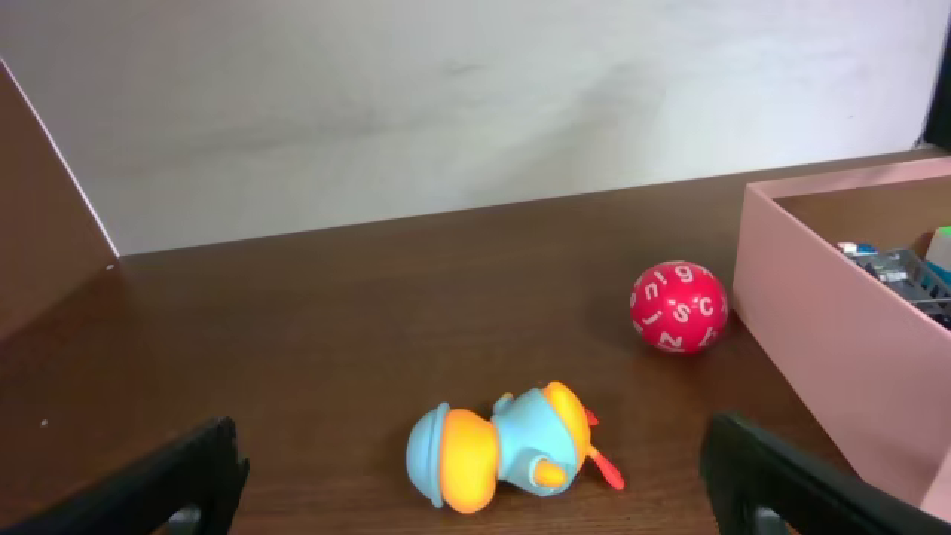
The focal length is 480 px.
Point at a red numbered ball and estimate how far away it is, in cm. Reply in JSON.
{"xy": [678, 296], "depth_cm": 31.9}
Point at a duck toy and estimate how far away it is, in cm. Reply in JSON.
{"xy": [526, 448], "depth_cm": 24.8}
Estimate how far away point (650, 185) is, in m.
0.607
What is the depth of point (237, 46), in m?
0.549
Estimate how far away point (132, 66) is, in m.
0.563
